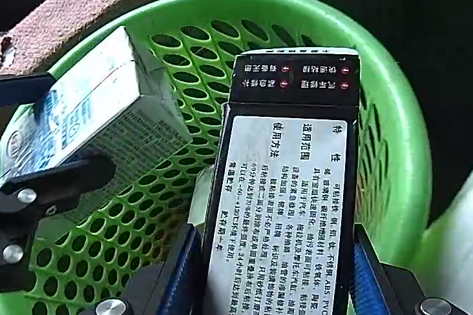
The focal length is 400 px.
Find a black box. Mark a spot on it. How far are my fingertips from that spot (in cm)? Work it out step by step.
Where the fingertips would meet: pixel (271, 243), depth ≈ 12.9 cm
Black box: pixel (275, 274), depth ≈ 10.4 cm
Forward = object depth - fingertip depth = 10.4 - 12.9 = -2.5 cm
Right of the fingertips ≈ 0.1 cm
Down from the fingertips ≈ 0.2 cm
Total distance = sqrt(forward^2 + right^2 + down^2) = sqrt((-2.5)^2 + 0.1^2 + 0.2^2) = 2.5 cm
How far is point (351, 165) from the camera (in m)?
0.115
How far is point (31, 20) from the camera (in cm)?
35.5
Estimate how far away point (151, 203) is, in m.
0.369
